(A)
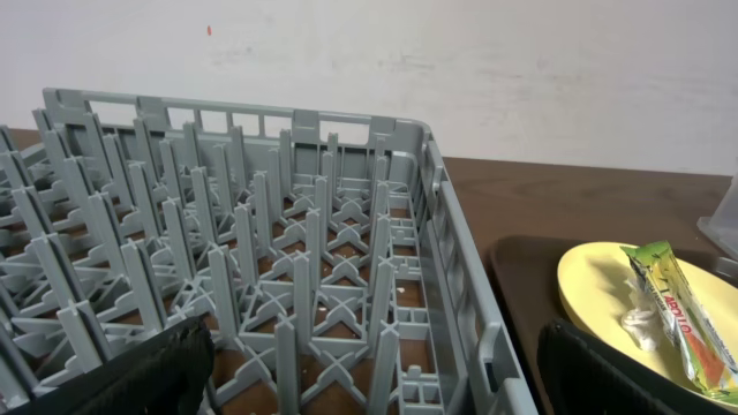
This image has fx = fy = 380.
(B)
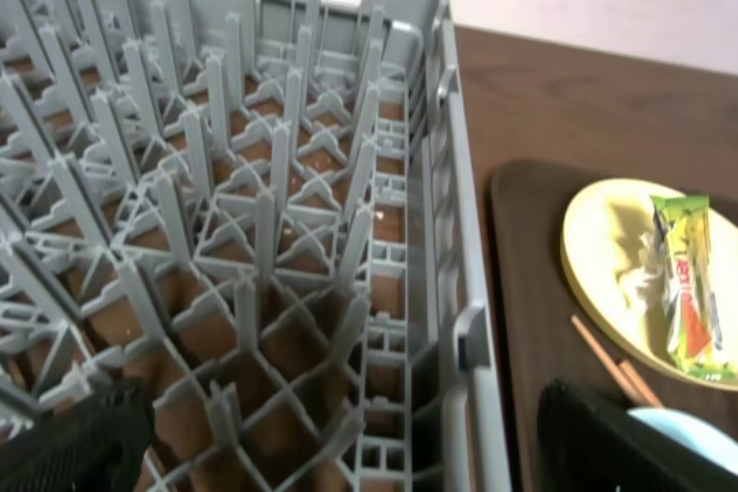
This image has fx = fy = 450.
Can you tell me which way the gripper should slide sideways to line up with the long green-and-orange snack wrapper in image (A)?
right

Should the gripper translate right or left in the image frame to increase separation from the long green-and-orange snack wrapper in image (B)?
left

